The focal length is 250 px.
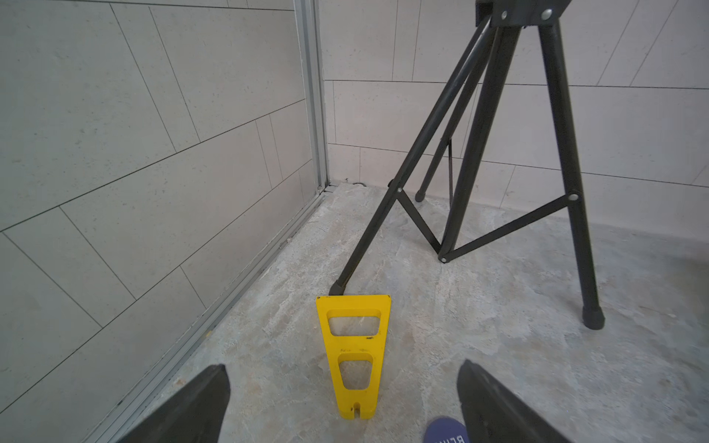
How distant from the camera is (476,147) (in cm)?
26.8

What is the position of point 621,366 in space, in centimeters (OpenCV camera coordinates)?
(28.3, 12.8, 25.2)

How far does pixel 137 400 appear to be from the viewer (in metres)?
0.25

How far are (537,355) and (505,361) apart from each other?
0.121 feet

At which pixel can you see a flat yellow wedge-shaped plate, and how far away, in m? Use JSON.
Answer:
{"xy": [354, 357], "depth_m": 0.264}

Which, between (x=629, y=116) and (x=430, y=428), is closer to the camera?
(x=430, y=428)

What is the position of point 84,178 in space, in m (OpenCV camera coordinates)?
(-0.243, -0.048, 0.230)

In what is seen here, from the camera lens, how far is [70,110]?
21.3 centimetres

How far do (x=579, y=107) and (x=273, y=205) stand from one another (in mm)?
544

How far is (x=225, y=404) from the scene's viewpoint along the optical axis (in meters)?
0.09

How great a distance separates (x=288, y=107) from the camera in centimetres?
44.8

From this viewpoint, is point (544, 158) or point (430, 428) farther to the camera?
point (544, 158)

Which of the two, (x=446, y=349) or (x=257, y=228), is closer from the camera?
(x=446, y=349)

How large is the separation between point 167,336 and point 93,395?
8.4cm

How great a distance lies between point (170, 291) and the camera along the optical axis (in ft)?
1.08

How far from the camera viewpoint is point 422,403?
23.6cm

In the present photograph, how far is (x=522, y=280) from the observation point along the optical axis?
338 millimetres

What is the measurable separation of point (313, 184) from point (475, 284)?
382mm
